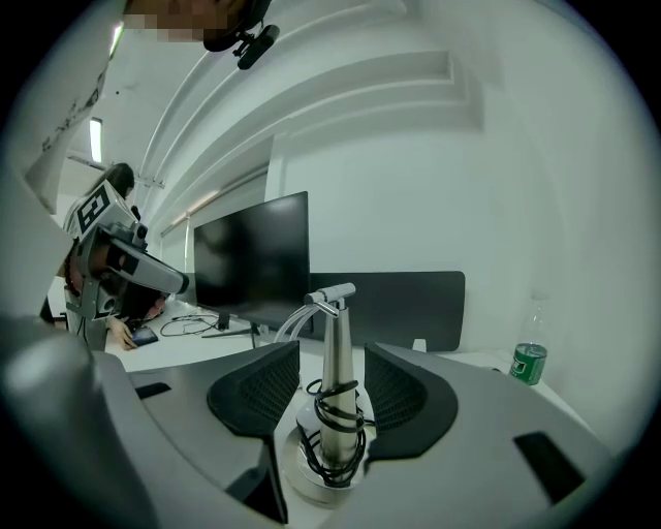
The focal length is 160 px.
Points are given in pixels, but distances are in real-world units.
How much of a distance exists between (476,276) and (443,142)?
0.484 m

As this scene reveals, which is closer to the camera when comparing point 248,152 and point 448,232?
point 448,232

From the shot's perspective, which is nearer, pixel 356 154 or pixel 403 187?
pixel 403 187

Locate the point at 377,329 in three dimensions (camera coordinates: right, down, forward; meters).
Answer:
(0.137, 0.196, 0.437)

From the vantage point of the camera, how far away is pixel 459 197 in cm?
39.8

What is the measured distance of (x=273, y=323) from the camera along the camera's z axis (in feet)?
1.366

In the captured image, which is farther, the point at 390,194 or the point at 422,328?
the point at 390,194

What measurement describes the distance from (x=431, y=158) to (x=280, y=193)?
627 millimetres

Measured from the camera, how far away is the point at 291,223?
37.9 cm

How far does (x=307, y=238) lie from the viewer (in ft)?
1.216

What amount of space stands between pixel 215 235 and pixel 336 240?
45.3 cm

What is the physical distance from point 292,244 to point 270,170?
56.2cm

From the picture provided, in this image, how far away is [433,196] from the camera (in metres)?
0.432

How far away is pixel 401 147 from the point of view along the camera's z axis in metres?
0.472

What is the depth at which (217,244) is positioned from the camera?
0.493m

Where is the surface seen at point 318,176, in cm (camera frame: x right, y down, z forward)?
(-5.4, -36.5, 60.1)

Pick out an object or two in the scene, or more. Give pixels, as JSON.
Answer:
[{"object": "lamp", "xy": [334, 434]}]

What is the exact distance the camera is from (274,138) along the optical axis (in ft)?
2.318
